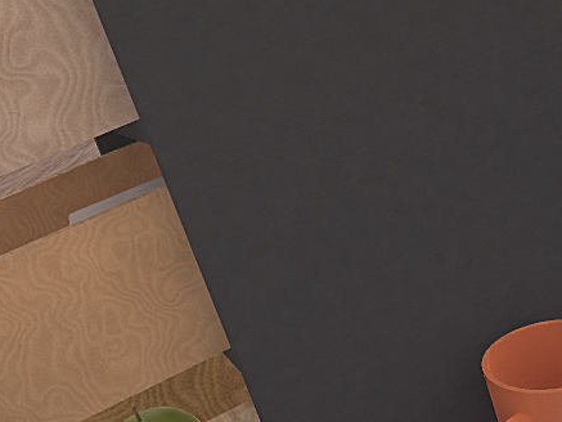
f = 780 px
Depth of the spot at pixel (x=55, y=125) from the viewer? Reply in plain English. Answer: Relative to the camera, the spot at pixel (x=55, y=125) sits at a depth of 38.0 centimetres.
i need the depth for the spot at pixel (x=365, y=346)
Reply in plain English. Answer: From the lens, the spot at pixel (x=365, y=346) is about 43.8 centimetres away.
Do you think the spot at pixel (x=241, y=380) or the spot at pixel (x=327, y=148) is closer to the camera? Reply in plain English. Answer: Of the spot at pixel (x=241, y=380) and the spot at pixel (x=327, y=148), the shallower in depth is the spot at pixel (x=327, y=148).
